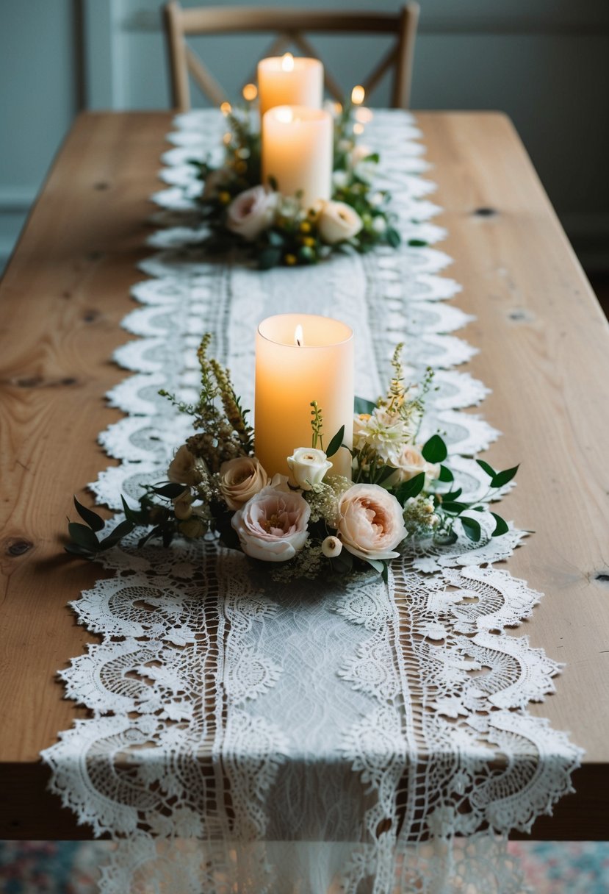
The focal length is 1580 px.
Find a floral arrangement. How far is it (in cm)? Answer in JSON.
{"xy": [309, 492], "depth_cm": 121.1}
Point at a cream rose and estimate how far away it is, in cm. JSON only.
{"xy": [272, 525], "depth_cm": 121.5}
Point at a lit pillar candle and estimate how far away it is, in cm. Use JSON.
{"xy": [298, 384], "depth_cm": 121.1}
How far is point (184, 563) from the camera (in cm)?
127.1
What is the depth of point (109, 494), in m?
1.36
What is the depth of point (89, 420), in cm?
149.4
